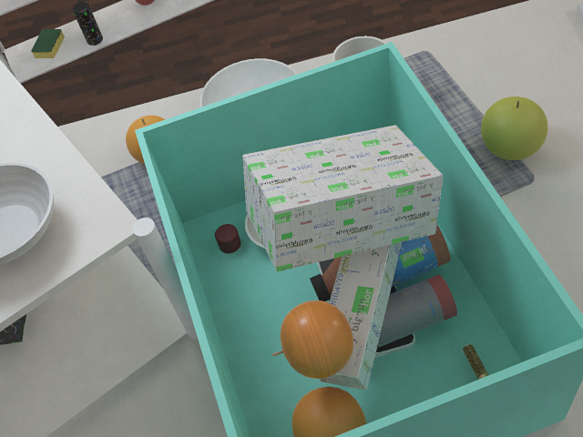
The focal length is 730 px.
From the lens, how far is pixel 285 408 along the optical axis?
75.0 centimetres

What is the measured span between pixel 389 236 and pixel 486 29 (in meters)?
0.510

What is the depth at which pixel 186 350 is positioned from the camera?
81.0cm

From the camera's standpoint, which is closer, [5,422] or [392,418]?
[392,418]

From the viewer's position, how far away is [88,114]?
7.002 ft

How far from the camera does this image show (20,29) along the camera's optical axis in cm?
242.4

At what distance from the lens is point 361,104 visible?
85.8 cm

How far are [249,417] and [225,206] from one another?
0.914 feet

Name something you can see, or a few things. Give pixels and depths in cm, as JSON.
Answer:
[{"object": "cylinder", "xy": [228, 238], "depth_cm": 85.5}]

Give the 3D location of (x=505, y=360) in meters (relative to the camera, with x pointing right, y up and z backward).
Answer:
(0.220, -0.146, -0.749)

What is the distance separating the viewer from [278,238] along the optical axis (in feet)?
2.092

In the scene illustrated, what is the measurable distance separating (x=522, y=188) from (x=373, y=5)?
1.513 metres

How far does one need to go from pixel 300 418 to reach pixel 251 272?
0.736ft

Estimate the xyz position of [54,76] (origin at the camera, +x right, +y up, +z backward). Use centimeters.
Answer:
(-73.7, 44.0, -225.6)

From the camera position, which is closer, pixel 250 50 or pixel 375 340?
pixel 375 340

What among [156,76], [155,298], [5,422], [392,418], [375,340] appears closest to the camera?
[392,418]

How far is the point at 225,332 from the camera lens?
811 mm

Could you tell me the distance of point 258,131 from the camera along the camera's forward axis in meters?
0.835
